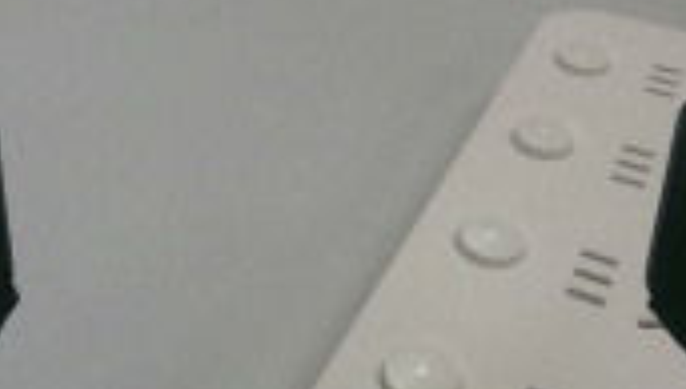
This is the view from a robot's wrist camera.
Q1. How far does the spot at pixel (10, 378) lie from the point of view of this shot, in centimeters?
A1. 19.7

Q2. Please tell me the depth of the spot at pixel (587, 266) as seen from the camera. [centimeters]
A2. 19.2

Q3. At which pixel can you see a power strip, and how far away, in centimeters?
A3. (511, 354), 17.3 cm

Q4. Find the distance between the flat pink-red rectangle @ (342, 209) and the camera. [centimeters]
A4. not visible

